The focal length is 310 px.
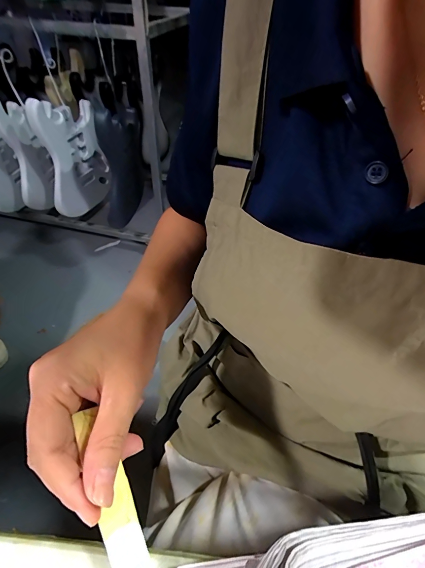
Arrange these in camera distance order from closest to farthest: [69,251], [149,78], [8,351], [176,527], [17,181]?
[176,527] < [149,78] < [8,351] < [17,181] < [69,251]

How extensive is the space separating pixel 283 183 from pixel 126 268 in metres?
1.279

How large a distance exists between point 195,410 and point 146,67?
92.6cm

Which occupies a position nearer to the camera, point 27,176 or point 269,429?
point 269,429

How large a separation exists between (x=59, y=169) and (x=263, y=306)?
1103 millimetres

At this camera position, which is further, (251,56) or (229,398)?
(229,398)

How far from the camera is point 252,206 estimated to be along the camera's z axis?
0.668ft

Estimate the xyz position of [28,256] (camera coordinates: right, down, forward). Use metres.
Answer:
(-0.814, -0.121, 1.390)

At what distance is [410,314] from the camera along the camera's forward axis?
14.8 centimetres

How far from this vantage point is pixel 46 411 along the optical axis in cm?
15.7

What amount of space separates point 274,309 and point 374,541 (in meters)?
0.134

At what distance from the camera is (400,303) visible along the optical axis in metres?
0.150

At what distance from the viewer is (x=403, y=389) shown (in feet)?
0.558

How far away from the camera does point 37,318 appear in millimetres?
1175

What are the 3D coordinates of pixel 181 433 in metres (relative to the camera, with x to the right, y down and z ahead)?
(-0.037, 0.178, 0.374)

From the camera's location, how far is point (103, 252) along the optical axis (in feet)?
4.781

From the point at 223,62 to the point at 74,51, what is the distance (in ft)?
4.950

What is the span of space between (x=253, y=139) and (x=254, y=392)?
258mm

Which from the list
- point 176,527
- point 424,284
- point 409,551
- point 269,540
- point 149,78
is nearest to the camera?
point 424,284

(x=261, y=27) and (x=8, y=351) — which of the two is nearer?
(x=261, y=27)

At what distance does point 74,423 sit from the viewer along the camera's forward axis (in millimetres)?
180

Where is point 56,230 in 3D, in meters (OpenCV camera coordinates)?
(-0.740, -0.255, 1.493)

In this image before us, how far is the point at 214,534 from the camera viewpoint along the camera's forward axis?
30.0cm
